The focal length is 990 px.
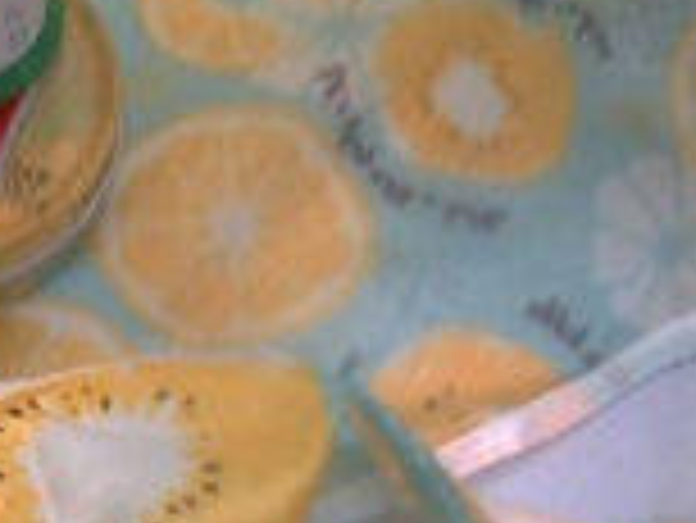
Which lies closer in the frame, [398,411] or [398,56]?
[398,411]

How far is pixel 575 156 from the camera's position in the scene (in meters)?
0.207

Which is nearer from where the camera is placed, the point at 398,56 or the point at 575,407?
the point at 575,407

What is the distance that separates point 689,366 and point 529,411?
38 millimetres

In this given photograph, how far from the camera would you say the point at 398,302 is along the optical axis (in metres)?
0.186

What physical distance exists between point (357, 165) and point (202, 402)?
0.384 feet

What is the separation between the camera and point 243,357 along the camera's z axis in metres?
0.176

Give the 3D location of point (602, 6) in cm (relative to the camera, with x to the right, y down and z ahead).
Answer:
(5.6, -5.6, 22.3)

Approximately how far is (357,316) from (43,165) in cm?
6.2

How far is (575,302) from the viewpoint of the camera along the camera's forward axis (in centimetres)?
19.3

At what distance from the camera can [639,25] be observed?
0.221m

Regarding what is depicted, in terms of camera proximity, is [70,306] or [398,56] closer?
[70,306]

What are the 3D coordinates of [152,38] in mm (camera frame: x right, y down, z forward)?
(-40, -45, 203)

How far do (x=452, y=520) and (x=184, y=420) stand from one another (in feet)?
0.281

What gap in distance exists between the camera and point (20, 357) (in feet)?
0.552

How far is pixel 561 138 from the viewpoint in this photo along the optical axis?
0.685 feet

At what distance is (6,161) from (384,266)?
0.071 meters

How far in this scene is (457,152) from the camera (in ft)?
0.670

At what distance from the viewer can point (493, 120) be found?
8.24 inches

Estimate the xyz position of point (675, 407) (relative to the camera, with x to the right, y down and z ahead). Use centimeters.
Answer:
(6.3, 2.8, 19.0)

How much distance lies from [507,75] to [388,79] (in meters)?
0.026
